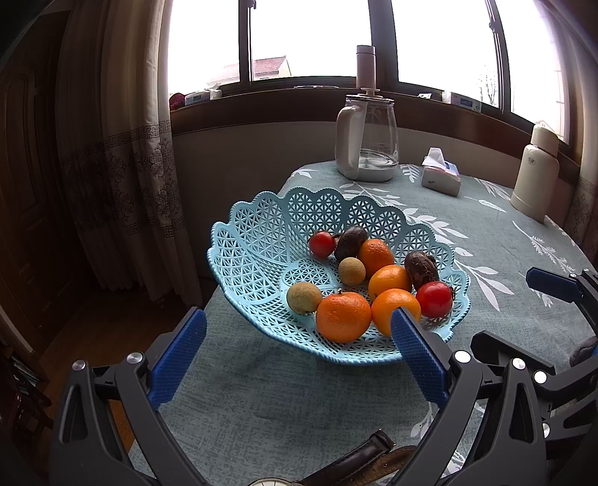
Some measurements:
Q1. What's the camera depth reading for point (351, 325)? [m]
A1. about 0.141 m

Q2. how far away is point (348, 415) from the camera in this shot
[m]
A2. about 0.115 m

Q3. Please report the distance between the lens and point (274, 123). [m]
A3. about 0.688 m

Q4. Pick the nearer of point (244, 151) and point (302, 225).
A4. point (302, 225)

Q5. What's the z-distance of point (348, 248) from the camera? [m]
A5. about 0.217 m

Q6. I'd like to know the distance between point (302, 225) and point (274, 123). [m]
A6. about 0.584 m

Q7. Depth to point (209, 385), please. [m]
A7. about 0.130 m

